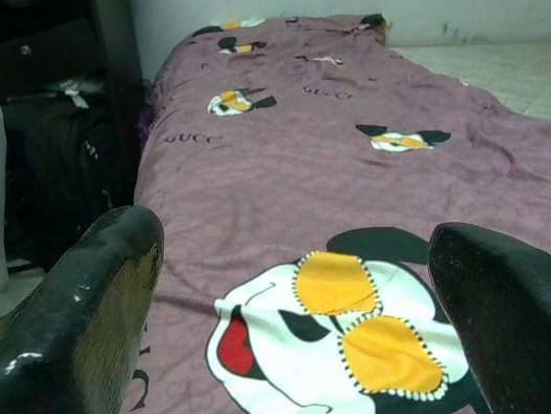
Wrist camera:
Comparing how far pixel x=508, y=345 and pixel x=279, y=32 are from the camera, the farther is pixel x=279, y=32.
The actual distance between pixel x=381, y=63 and pixel x=50, y=45 is close to 77 centimetres.
From the viewpoint of this photo, pixel x=493, y=69 is 112 centimetres away.
The scene depth at pixel x=381, y=63 is 106 centimetres.
The distance separating pixel x=508, y=345 and pixel x=542, y=410 is roughly 1 centimetre.
